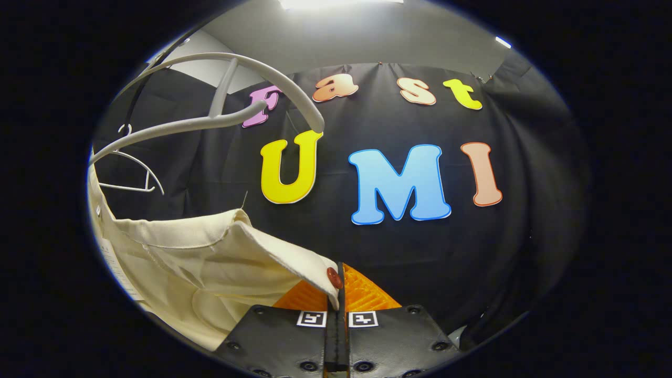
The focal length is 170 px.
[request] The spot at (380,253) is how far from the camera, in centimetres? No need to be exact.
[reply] 47 centimetres.
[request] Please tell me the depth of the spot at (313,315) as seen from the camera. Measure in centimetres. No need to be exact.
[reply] 6 centimetres.
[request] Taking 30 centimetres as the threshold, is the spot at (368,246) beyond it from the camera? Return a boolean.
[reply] True
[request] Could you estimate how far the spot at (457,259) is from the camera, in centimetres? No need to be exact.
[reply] 42 centimetres.
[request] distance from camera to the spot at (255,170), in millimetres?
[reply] 627 millimetres.
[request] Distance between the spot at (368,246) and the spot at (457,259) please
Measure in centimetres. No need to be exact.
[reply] 33 centimetres.
